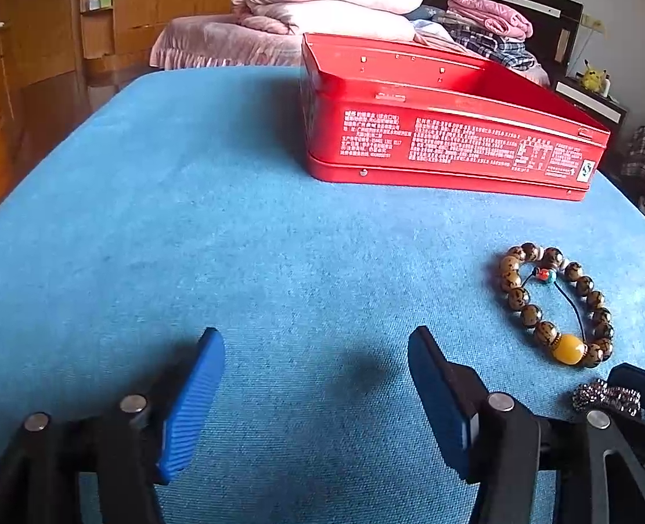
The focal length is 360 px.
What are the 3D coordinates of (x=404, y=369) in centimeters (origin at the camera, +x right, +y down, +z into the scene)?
(3.1, 4.1, 12.7)

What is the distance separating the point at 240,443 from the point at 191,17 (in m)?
2.292

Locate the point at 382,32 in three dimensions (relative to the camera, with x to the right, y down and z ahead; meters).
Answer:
(0.238, -0.889, 1.168)

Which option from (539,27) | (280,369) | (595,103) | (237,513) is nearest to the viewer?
(237,513)

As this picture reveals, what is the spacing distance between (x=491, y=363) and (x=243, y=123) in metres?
0.259

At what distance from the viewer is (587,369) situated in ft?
0.415

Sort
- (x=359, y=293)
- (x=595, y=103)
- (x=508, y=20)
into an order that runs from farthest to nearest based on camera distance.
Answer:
1. (x=595, y=103)
2. (x=508, y=20)
3. (x=359, y=293)

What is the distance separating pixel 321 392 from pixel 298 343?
0.022 m

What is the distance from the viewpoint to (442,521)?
84 mm

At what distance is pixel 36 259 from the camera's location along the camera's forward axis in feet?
0.467

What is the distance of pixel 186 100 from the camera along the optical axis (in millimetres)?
322

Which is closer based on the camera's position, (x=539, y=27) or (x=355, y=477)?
(x=355, y=477)

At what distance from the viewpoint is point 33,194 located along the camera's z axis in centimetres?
18.3

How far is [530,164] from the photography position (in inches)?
8.67

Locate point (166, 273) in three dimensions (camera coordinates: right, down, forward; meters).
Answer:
(-0.070, 0.006, 0.150)

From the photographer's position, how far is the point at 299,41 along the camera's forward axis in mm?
949

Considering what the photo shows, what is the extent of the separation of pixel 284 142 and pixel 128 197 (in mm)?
123

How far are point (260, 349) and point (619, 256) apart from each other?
25.4cm

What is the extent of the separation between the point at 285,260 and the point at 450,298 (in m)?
0.078

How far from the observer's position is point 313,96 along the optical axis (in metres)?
0.197

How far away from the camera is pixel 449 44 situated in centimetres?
125.9

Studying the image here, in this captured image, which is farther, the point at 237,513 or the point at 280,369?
the point at 280,369

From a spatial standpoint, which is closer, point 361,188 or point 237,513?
point 237,513
